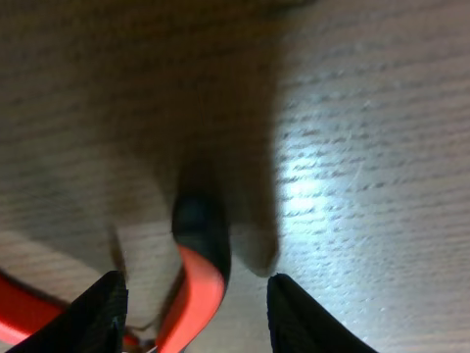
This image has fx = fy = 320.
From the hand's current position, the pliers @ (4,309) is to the left.
